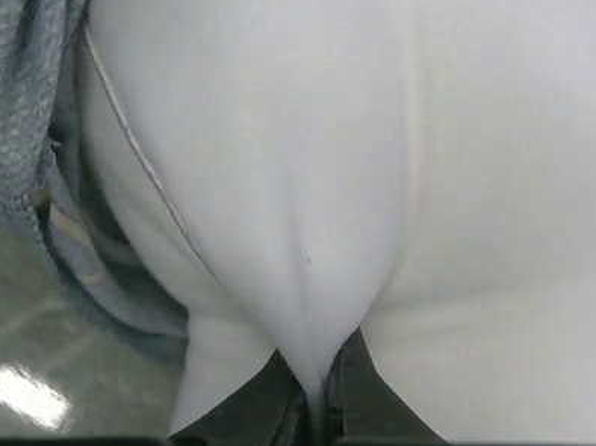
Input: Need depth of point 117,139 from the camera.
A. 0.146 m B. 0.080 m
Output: A
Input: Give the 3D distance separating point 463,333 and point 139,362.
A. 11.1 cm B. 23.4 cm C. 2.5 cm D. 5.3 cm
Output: B
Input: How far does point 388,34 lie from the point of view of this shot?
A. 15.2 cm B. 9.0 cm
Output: A
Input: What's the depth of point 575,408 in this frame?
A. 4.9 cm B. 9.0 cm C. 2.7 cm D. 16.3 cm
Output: D
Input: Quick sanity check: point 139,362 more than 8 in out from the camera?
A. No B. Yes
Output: B
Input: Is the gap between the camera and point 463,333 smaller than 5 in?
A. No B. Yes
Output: A
